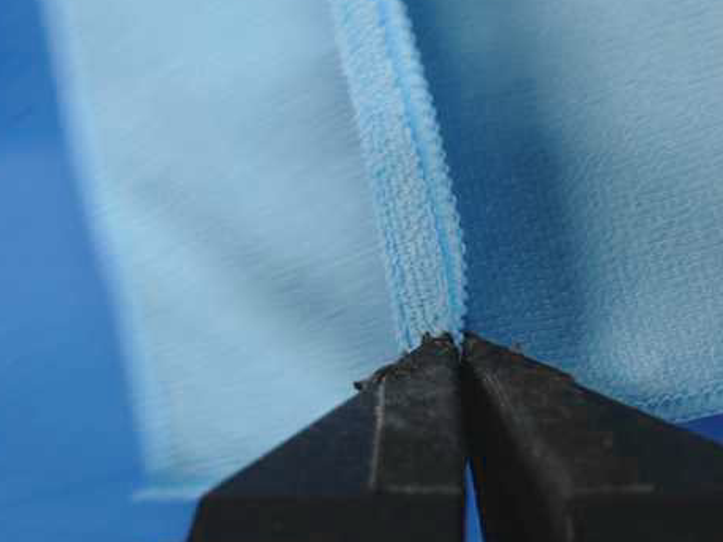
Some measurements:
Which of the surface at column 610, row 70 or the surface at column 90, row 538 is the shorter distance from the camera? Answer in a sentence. The nearer one is the surface at column 610, row 70.
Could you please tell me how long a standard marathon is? A standard marathon is about 42.2 kilometres, or 26.2 miles, long.
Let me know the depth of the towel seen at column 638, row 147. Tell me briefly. Depth: 8 inches.
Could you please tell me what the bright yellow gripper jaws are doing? The jaws are actually dark, nearly black, and they are pinching the cloth.
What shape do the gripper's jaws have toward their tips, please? Tapered, like a wedge
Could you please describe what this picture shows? Dark gripper jaws are pinching the stitched edge of a light blue cloth in front of a blue background.
